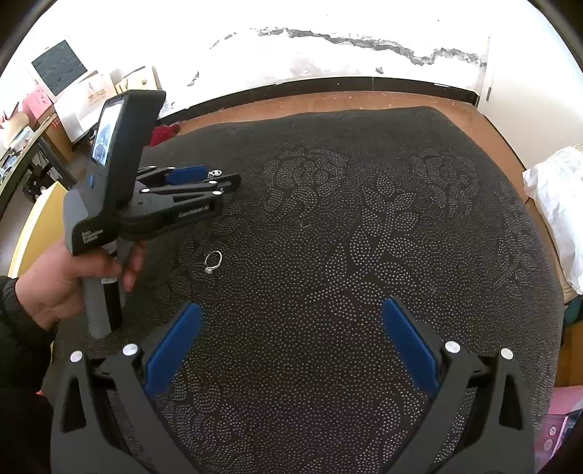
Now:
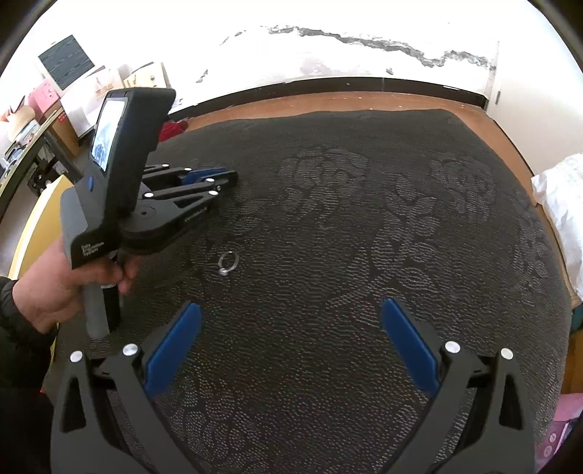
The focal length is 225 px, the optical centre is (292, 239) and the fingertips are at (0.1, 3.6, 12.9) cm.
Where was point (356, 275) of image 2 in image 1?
[334, 270]
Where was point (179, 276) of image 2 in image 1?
[168, 275]
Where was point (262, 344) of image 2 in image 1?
[245, 338]
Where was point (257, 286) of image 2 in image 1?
[239, 282]
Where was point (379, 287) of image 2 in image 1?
[357, 282]
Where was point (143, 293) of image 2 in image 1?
[139, 291]
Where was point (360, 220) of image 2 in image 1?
[338, 218]
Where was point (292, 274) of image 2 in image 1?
[272, 270]
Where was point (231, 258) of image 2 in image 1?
[216, 257]
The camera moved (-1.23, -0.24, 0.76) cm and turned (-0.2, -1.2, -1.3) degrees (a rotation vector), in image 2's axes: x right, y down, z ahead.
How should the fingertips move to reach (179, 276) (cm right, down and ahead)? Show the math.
Same point in image 1: (168, 275)
Lens distortion: too large to triangulate
Estimated depth: about 19.0 cm
Right of the camera: about -10.7 cm
Down from the camera: about 3.5 cm
From the fingertips = (right, down, depth) - fingertips = (-10.7, 3.5, 19.0) - (0.1, 3.6, 12.9) = (-10.8, -0.1, 6.1) cm
Between the fingers? no
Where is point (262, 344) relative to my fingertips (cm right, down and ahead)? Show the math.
Same point in image 1: (245, 338)
Lens distortion: too large to triangulate
Estimated depth: about 14.8 cm
Right of the camera: about -2.1 cm
Down from the camera: about 7.6 cm
From the fingertips = (right, down, depth) - fingertips = (-2.1, 7.6, 14.8) - (0.1, 3.6, 12.9) = (-2.2, 4.0, 1.9) cm
Between the fingers? no
